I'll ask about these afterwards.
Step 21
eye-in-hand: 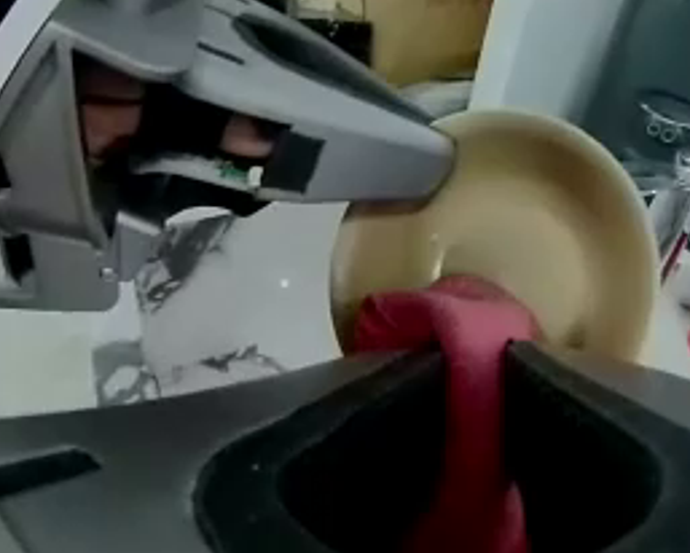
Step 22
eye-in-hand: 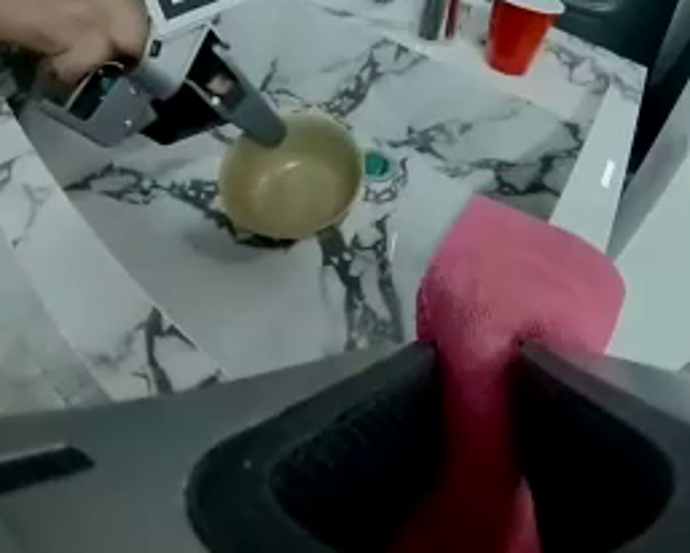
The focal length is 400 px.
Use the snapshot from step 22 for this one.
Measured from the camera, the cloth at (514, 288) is 0.110 m away.
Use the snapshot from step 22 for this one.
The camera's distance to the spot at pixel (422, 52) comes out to 0.347 m.
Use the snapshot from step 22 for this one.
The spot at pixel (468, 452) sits 0.117 m from the camera.
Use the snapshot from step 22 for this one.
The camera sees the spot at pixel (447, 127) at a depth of 0.388 m.
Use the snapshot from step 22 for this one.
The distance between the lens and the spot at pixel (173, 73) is 0.237 m.
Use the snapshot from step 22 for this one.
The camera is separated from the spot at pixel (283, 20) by 0.438 m.
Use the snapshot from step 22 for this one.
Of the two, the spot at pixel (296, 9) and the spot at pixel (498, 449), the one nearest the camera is the spot at pixel (498, 449).
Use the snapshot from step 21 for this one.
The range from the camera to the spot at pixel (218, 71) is 0.089 m.
